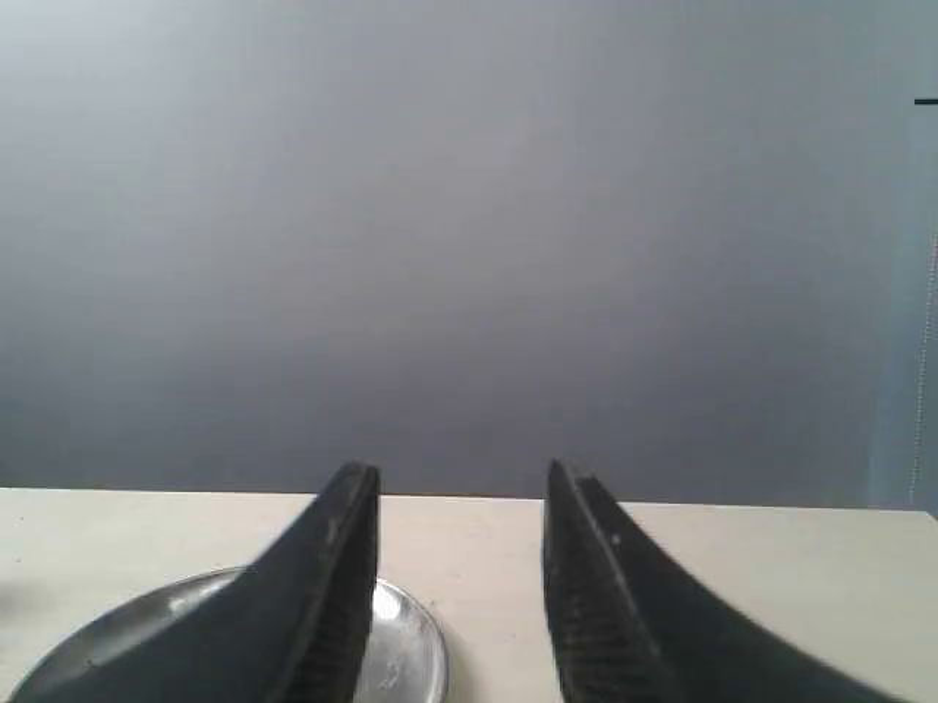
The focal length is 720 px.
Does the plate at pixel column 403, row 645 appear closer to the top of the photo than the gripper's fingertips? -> No.
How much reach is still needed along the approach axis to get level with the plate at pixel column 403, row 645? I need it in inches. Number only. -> 10.8
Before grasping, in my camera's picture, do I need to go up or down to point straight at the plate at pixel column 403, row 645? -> down
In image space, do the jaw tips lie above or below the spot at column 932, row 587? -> Above.
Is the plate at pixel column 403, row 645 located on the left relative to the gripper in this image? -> Yes.
